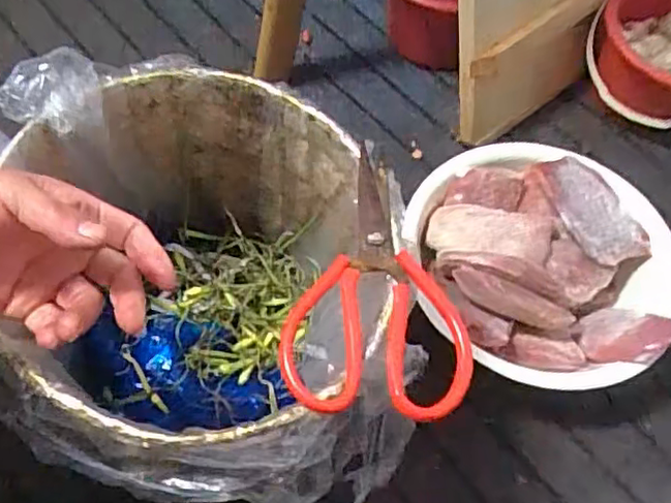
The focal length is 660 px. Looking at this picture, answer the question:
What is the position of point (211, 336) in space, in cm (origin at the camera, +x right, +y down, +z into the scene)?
(-11.8, 8.0, 61.5)

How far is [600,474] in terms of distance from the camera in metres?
0.76

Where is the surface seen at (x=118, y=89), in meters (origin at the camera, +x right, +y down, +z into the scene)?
(-0.178, -0.133, 0.525)

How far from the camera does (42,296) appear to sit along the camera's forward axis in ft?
1.16

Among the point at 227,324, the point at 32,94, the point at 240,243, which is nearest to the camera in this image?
the point at 32,94

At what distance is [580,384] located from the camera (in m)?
0.71

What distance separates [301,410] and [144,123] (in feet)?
1.01

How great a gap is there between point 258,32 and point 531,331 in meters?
0.57

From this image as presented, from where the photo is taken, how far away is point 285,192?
649mm

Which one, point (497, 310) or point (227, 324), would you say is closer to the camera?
point (227, 324)

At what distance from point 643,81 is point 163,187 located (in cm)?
64.2

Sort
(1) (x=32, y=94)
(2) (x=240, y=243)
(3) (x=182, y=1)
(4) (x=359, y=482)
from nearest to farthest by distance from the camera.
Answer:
(1) (x=32, y=94), (4) (x=359, y=482), (2) (x=240, y=243), (3) (x=182, y=1)

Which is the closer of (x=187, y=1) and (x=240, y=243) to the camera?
(x=240, y=243)

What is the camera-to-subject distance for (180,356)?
22.37 inches

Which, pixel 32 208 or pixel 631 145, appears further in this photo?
pixel 631 145

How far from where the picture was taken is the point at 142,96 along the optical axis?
54.4cm

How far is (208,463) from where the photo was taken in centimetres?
42.5

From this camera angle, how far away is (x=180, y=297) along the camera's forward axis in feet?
2.16

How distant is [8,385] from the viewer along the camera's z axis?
0.42 metres

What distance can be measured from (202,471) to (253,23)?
0.72 meters

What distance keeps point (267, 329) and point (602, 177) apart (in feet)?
1.46

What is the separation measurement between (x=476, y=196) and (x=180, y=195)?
1.216 feet

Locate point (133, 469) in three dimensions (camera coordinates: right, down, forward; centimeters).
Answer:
(-13.3, 14.4, 42.2)
